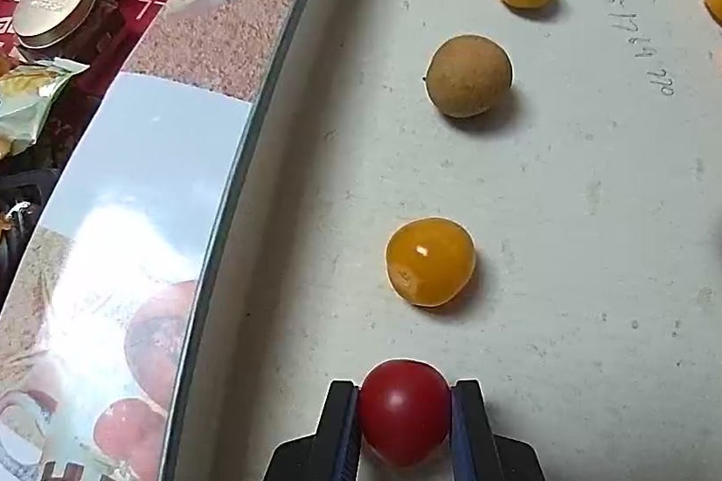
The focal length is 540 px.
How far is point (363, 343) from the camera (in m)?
0.141
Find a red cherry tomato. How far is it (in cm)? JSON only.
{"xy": [402, 404], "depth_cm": 10.9}
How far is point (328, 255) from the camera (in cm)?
14.7
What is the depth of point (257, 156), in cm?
12.5
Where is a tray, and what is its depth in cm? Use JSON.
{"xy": [616, 333], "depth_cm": 14.5}
